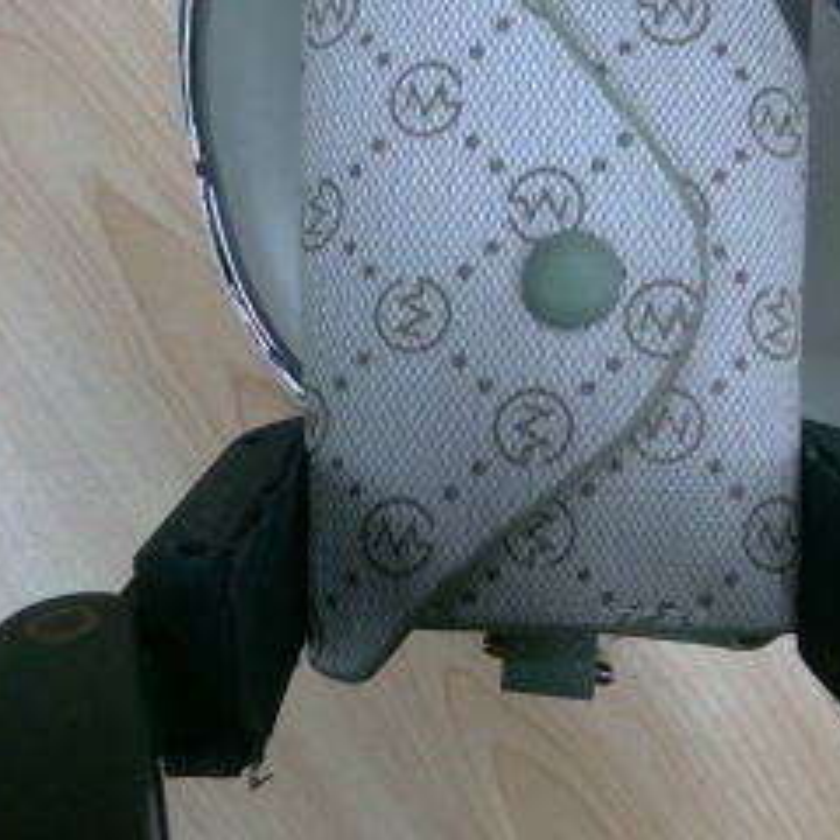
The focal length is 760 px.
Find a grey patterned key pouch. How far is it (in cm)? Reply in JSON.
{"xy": [558, 141], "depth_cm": 7.3}
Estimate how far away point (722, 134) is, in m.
0.07
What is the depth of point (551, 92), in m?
0.07
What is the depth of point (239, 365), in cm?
19.7
